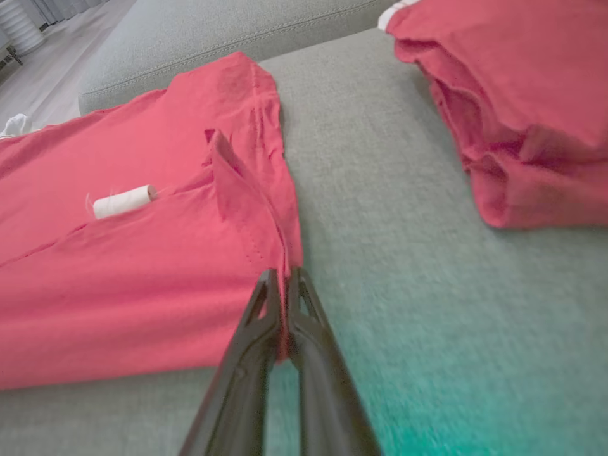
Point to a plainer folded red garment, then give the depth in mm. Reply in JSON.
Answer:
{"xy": [558, 114], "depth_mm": 107}

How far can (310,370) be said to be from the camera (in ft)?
0.22

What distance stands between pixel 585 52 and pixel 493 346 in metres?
0.11

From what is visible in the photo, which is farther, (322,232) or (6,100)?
(6,100)

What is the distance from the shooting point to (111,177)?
0.18 meters

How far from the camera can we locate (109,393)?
109 millimetres

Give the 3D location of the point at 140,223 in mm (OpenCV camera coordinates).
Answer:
(-74, -2, 136)

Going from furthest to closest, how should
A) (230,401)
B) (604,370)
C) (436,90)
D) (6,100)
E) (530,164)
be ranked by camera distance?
(6,100)
(436,90)
(530,164)
(604,370)
(230,401)

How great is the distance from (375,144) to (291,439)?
13.7cm

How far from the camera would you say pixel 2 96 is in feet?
6.08

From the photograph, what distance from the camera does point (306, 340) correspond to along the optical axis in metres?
0.07

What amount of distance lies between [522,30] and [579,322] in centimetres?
11.2

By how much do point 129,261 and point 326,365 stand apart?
98mm

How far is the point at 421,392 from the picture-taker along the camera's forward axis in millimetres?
94

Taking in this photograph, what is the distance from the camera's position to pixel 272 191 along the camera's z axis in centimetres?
14.4

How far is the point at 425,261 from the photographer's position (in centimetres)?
12.0

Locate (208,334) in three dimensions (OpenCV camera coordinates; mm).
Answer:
(-34, 37, 105)
